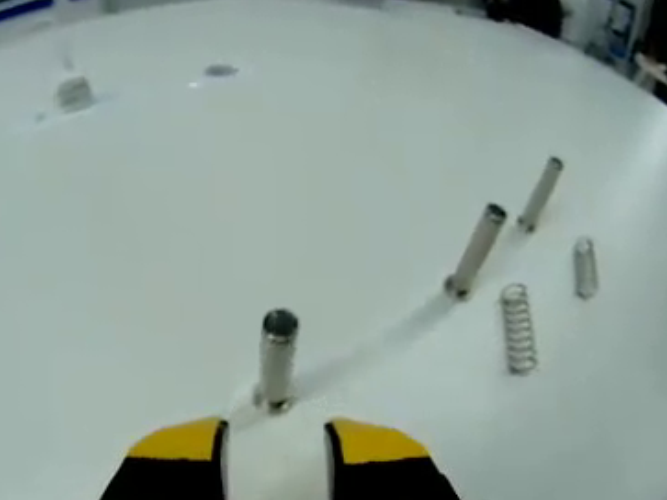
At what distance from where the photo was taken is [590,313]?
0.22 meters

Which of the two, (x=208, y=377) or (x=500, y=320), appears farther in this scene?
(x=500, y=320)

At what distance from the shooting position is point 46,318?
0.16 meters

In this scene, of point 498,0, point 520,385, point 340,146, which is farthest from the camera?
point 498,0

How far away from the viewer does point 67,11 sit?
4.282 ft

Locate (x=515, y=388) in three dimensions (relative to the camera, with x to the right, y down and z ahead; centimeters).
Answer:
(9.5, 7.0, 17.5)

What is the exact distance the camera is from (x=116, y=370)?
0.15m

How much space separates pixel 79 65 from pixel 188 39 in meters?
0.17

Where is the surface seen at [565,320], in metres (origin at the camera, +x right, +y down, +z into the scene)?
(0.147, 0.044, 0.212)

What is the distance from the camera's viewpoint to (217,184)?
25.3 centimetres

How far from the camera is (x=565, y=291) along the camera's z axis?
0.23m

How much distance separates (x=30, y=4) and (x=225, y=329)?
6.712 feet

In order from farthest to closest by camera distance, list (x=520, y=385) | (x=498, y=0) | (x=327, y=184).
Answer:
(x=498, y=0) > (x=327, y=184) > (x=520, y=385)

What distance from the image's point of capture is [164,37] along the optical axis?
1.689ft

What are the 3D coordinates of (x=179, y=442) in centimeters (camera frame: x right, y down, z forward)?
(-3.7, 4.9, 8.4)

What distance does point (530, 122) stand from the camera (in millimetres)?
437

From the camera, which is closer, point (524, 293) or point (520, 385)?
point (520, 385)

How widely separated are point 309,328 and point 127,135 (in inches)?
9.18

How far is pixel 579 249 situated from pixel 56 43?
820mm

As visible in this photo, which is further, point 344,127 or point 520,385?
point 344,127

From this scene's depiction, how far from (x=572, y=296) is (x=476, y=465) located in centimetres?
14.0

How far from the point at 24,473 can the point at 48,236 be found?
0.15m

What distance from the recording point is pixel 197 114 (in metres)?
0.32
